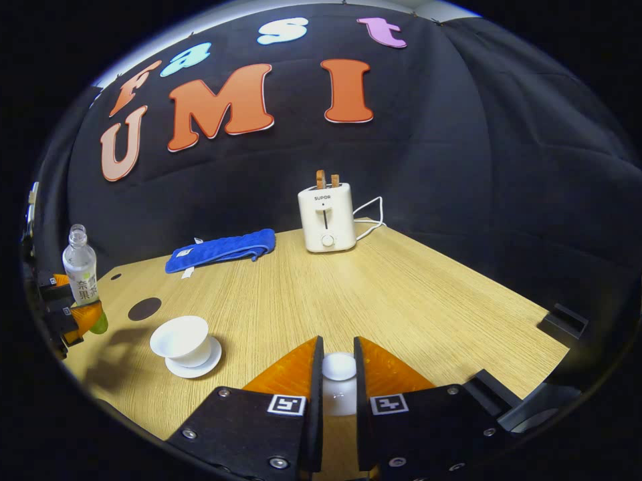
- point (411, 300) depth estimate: 284 millimeters
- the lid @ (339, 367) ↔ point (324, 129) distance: 791 millimeters
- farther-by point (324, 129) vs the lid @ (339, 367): 575 millimeters
